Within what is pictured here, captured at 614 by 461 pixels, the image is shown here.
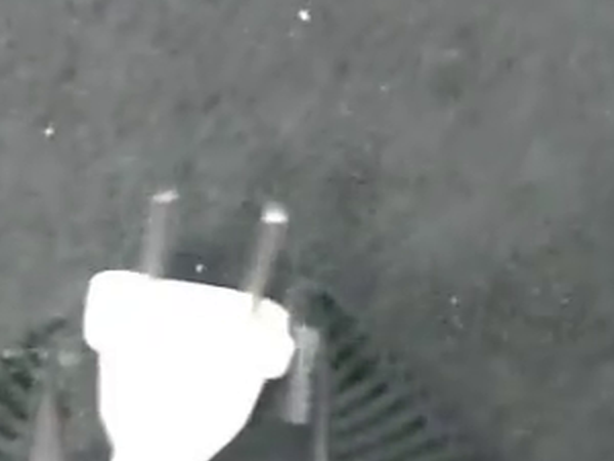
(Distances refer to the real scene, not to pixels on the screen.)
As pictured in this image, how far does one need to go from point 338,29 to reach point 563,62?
0.101ft

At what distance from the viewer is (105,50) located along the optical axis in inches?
4.81

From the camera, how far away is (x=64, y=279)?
0.130 m

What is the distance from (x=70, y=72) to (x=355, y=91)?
0.039 metres

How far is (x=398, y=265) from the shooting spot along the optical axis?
0.136m

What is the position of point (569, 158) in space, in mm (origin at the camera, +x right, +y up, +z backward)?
(36, 10, -134)

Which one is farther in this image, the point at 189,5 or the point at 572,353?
the point at 572,353

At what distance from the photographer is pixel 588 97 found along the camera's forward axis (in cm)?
13.2

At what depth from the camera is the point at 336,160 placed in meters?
0.130

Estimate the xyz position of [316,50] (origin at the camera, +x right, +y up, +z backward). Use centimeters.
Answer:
(0.1, 2.4, -12.6)

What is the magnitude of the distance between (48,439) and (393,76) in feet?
0.214

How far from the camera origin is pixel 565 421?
0.146 m

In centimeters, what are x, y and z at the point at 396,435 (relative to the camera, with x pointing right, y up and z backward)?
(0.9, -2.2, -10.2)

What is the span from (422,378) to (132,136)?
5.6cm

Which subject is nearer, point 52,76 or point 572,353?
point 52,76

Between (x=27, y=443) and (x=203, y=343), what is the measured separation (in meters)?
0.028

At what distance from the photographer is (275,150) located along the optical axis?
0.423 feet

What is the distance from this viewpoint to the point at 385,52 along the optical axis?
0.127 metres

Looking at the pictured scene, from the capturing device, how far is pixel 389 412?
105 mm

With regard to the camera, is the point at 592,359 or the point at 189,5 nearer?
the point at 189,5
